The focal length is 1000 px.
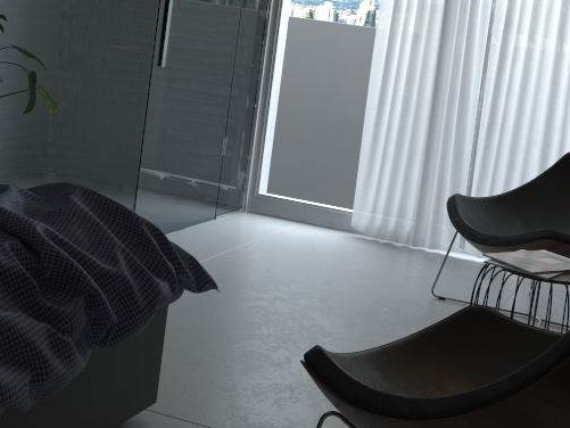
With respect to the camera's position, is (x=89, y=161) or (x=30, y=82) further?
(x=89, y=161)

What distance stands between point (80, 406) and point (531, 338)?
1.11 meters

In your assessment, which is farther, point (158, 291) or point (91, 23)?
point (91, 23)

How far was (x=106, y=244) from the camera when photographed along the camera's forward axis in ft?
7.86

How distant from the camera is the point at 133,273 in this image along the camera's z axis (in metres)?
2.41

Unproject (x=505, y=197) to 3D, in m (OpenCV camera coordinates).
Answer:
(0.99, -0.07, 4.48)

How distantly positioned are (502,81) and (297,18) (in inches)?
48.9

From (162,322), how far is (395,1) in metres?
2.83

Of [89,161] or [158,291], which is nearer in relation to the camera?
[158,291]

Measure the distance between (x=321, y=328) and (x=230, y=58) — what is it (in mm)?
1918

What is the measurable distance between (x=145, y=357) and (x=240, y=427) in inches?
13.3

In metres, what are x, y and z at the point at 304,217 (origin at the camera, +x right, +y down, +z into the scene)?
(0.11, 0.02, 5.64)

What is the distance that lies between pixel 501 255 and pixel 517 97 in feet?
6.41

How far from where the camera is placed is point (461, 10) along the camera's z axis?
505 centimetres

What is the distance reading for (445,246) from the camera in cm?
528

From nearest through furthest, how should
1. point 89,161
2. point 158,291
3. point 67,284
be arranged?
point 67,284
point 158,291
point 89,161

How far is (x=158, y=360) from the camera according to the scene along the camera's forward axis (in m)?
2.87

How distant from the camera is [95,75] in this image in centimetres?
465

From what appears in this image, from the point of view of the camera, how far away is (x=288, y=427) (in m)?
2.92

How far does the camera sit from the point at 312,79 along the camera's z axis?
5.58 m

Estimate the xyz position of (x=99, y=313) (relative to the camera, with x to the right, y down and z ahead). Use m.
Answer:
(-0.40, 0.21, 2.25)

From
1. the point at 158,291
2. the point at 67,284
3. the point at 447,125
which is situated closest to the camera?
the point at 67,284

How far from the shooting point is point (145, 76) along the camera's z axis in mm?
4552
